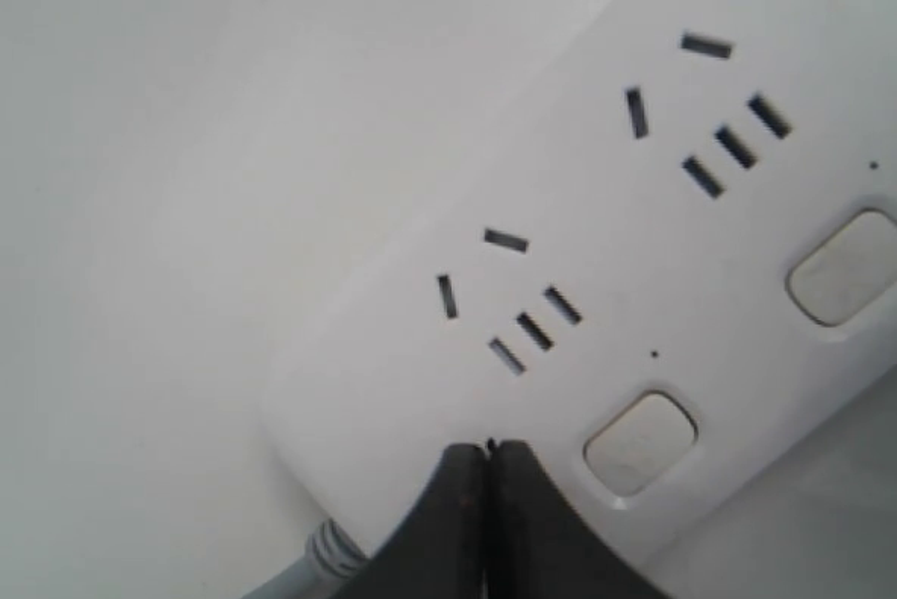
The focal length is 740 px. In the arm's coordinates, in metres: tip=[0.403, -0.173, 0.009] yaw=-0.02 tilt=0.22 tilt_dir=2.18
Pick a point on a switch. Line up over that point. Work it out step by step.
Switch: pixel (655, 432)
Going straight down, the gripper lands at: (508, 465)
Offset right in the image ≈ 0.025 m
Offset up in the image ≈ 0.016 m
Image right, in the arm's axes = (cos(yaw), sin(yaw)) = (cos(-0.02), sin(-0.02)) = (1.000, -0.020)
Image up, in the arm's axes = (-sin(yaw), cos(yaw)) = (0.020, 1.000)
Move = offset right · image right + offset up · image up = 0.025 · (1.000, -0.020) + 0.016 · (0.020, 1.000) = (0.025, 0.015) m
New position = tip + move = (0.403, -0.173) + (0.025, 0.015) = (0.428, -0.158) m
Length of the move = √(0.025² + 0.015²) = 0.029 m
Lined up before moving (within 0.02 m)? 0.029 ≥ 0.02, so no
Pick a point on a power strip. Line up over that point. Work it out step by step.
Power strip: pixel (708, 228)
Going straight down, the gripper lands at: (508, 465)
Offset right in the image ≈ 0.031 m
Offset up in the image ≈ 0.048 m
Image right, in the arm's axes = (cos(yaw), sin(yaw)) = (cos(-0.02), sin(-0.02)) = (1.000, -0.020)
Image up, in the arm's axes = (-sin(yaw), cos(yaw)) = (0.020, 1.000)
Move = offset right · image right + offset up · image up = 0.031 · (1.000, -0.020) + 0.048 · (0.020, 1.000) = (0.032, 0.047) m
New position = tip + move = (0.403, -0.173) + (0.032, 0.047) = (0.435, -0.126) m
Length of the move = √(0.032² + 0.047²) = 0.057 m
Lined up before moving (within 0.02 m)? 0.057 ≥ 0.02, so no
